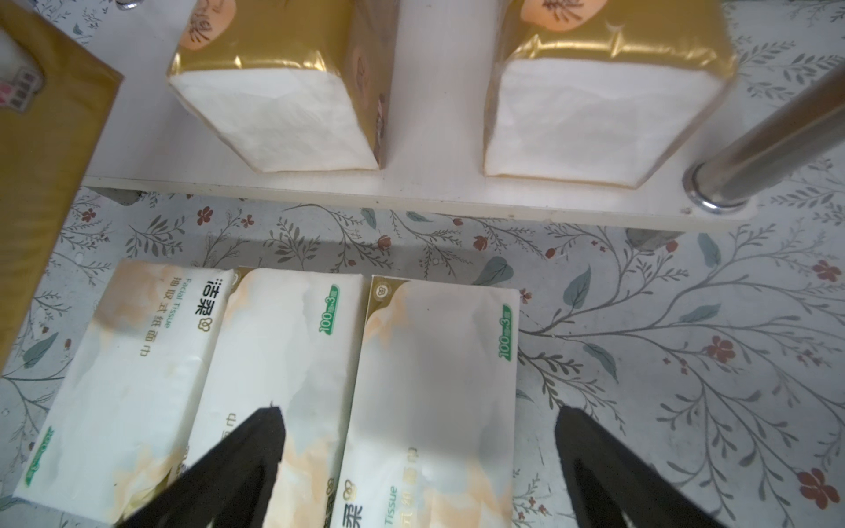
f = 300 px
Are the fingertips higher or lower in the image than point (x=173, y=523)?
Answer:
The fingertips are higher in the image.
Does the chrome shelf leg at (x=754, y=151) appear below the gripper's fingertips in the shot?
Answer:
No.
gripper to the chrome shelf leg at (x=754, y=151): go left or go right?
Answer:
Easy: right.
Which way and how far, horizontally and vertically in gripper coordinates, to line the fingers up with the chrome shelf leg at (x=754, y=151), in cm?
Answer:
The gripper should go 14.6 cm to the right and 7.0 cm up.
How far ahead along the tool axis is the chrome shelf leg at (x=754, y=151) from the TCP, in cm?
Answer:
The chrome shelf leg at (x=754, y=151): 7.4 cm.
